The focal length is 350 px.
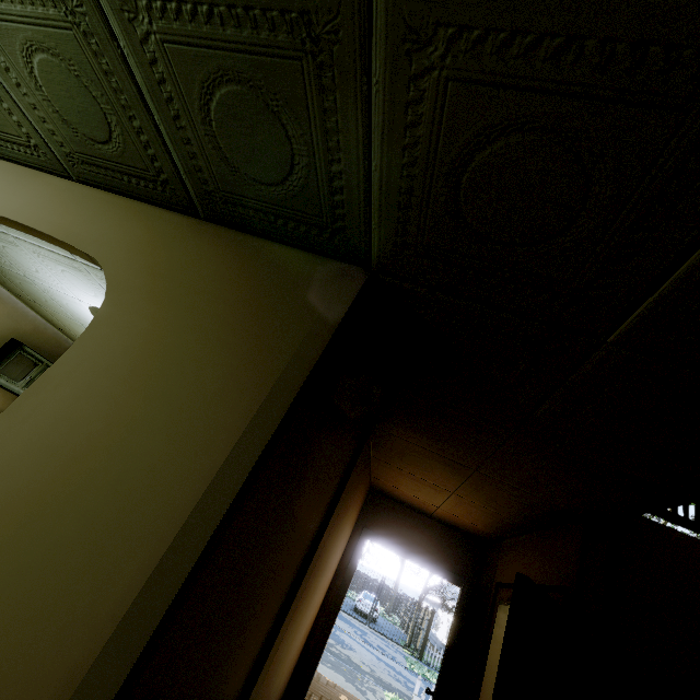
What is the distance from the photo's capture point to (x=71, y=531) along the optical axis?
110 cm

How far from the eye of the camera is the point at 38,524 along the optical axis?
3.66 ft

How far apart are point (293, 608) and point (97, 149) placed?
3188 millimetres

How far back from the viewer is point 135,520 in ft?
3.64

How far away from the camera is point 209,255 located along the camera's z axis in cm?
176

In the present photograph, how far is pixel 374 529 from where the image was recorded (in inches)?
214

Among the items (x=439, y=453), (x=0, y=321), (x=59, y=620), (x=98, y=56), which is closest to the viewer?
(x=59, y=620)

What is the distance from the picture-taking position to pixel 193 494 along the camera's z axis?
3.75 ft

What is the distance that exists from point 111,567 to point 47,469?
1.45 feet

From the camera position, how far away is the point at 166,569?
1.03 meters

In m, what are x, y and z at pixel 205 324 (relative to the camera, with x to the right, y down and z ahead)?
(-0.63, -0.11, 1.52)

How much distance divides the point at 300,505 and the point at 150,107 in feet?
6.59

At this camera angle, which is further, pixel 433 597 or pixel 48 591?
pixel 433 597

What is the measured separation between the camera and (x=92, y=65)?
141 cm

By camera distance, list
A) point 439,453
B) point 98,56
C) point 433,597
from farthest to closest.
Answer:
point 433,597 > point 439,453 > point 98,56

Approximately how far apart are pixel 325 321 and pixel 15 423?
123 centimetres

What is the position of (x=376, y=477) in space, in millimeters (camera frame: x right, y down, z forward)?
(377, 1793, 4926)

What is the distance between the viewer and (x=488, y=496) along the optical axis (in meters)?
3.45

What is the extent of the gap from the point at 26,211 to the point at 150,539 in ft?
6.97

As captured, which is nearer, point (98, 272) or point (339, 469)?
point (339, 469)

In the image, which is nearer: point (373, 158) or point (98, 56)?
point (373, 158)

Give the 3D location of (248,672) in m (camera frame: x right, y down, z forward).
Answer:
(-0.63, 2.01, 2.18)

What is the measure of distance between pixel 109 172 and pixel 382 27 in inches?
69.2
